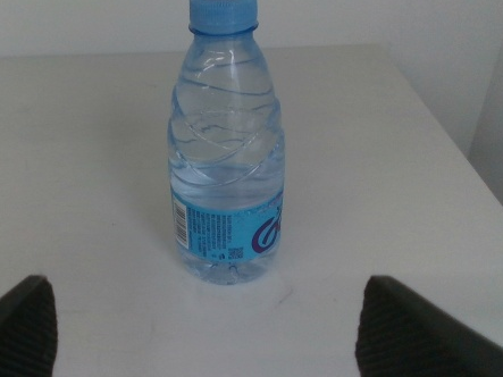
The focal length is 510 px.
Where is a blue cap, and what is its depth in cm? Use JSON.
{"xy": [223, 3], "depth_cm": 22.3}
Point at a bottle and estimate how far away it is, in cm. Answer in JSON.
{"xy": [225, 137], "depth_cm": 25.1}
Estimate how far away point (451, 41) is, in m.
0.605
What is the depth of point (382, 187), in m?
0.378
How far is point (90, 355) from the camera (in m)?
0.270
